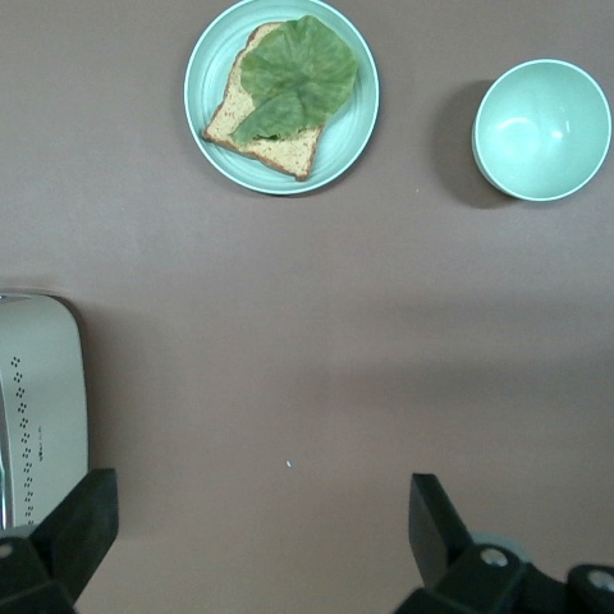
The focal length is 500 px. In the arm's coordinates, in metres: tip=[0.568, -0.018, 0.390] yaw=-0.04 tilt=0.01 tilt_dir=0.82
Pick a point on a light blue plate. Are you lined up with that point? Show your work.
Light blue plate: at (347, 133)
Where the gripper would land: (283, 341)
Error right in the picture ≈ 0.073 m
Error up in the picture ≈ 0.222 m
Picture right, in the arm's axes = (cos(yaw), sin(yaw)) = (cos(-0.04), sin(-0.04)) = (0.999, -0.040)
Picture up, in the arm's axes = (-sin(yaw), cos(yaw)) = (0.040, 0.999)
Move = error right · picture right + error up · picture up = 0.073 · (0.999, -0.040) + 0.222 · (0.040, 0.999) = (0.082, 0.219) m
Target = tip + move = (0.568, -0.018) + (0.082, 0.219) = (0.650, 0.201) m
Distance to move = √(0.082² + 0.219²) = 0.234 m
Lined up (within 0.02 m)? 0.234 ≥ 0.02, so no
